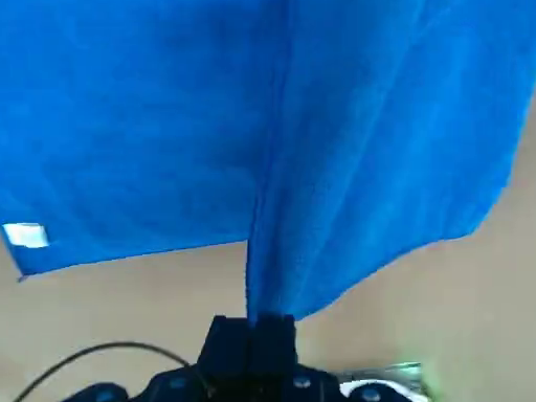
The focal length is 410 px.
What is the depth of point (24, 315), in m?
0.429
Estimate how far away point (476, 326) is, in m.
0.478
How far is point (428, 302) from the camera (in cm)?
45.0
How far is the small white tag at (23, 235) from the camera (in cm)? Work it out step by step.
True size ~ 3.5 cm
Edges: (6, 235), (46, 235)
Size in the image = 46 - 6 = 40 px
Distance from the camera = focal length * true size / size in the image = 410 * 3.5 / 40 = 35.9 cm
